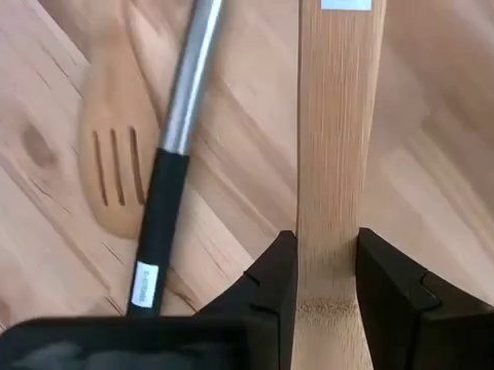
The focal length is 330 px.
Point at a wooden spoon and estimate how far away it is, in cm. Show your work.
Position in the image: (119, 132)
Edge pixels: (114, 234), (125, 25)
Size in the image = sqrt((125 - 114)^2 + (234 - 25)^2) = 209 px
True size: about 12.4 cm
Depth = focal length * true size / size in the image = 330 * 12.4 / 209 = 19.6 cm
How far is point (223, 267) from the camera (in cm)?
20.0
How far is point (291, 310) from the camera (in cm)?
7.7
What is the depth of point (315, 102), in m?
0.09
